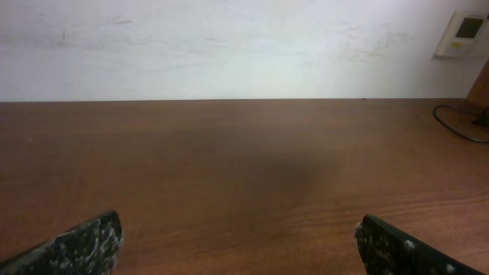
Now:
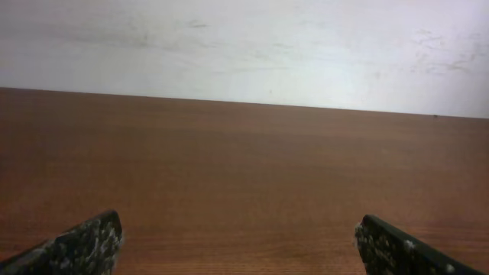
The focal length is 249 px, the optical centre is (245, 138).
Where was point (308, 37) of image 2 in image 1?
[239, 31]
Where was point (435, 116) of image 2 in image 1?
[363, 99]
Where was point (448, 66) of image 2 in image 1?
[368, 53]
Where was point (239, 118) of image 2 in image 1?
[176, 115]
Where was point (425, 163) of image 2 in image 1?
[353, 142]
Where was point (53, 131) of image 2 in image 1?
out of view
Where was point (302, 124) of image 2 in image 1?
[240, 116]
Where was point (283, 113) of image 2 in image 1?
[222, 107]
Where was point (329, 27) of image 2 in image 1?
[258, 20]
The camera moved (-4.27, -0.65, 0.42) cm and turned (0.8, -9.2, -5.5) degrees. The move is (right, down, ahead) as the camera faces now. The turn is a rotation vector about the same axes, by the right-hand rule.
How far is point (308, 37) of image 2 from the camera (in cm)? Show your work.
Match in image 1: (239, 31)
Lens distortion: small
Corrected for the turn = (239, 31) rotated by (-0.8, 9.2, 5.5) degrees = (289, 36)
Disparity in x = 289 - 308 = -19 px
Pixels from centre = 289 - 245 = 44 px
Depth = (focal length * move right - pixels from centre * move ahead) / disparity = (249 * (-4.27) - 44 * 0.42) / (-19) = (-1063.23 - 18.48) / (-19) = -1081.71 / (-19) = 56.9 cm
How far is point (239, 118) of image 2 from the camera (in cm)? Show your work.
Match in image 1: (176, 115)
Lens distortion: small
Corrected for the turn = (176, 115) rotated by (-0.8, 9.2, 5.5) degrees = (220, 115)
Disparity in x = 220 - 239 = -19 px
Pixels from centre = 220 - 245 = -25 px
Depth = (focal length * move right - pixels from centre * move ahead) / disparity = (249 * (-4.27) - (-25) * 0.42) / (-19) = (-1063.23 - (-10.5)) / (-19) = -1052.73 / (-19) = 55.4 cm
